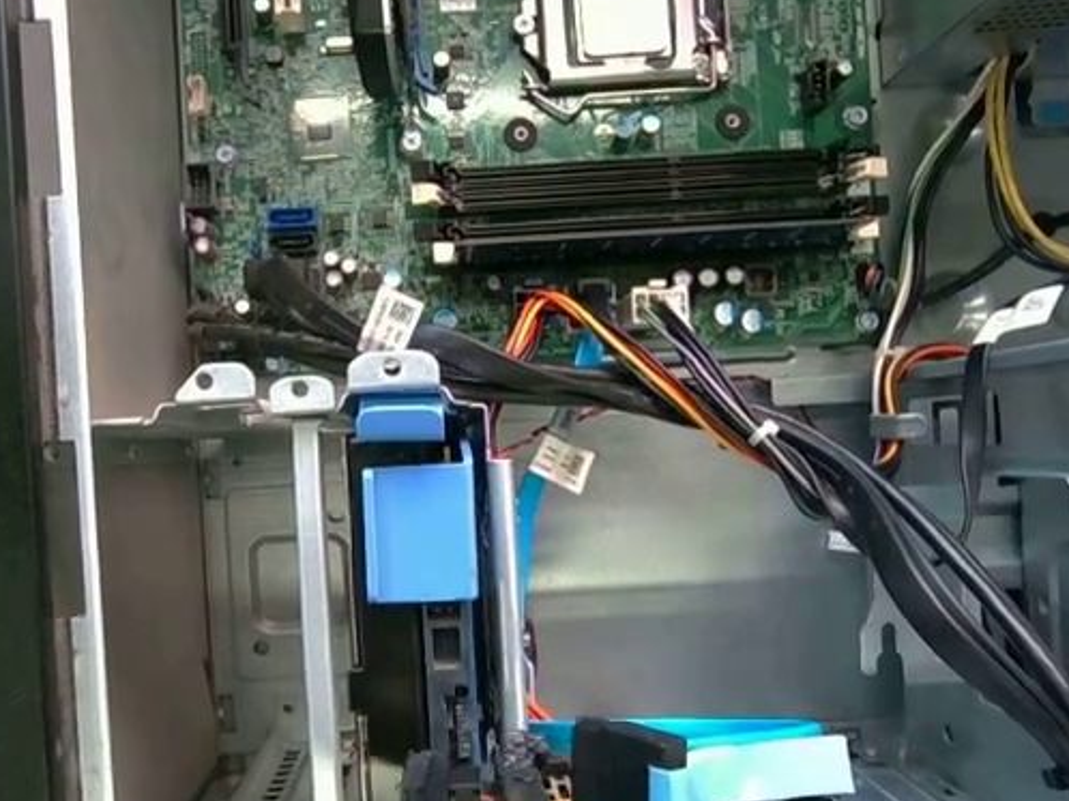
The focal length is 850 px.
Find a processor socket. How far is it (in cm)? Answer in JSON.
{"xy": [614, 22], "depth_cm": 29.4}
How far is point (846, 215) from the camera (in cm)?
28.0
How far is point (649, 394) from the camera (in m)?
0.25
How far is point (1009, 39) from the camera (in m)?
0.27
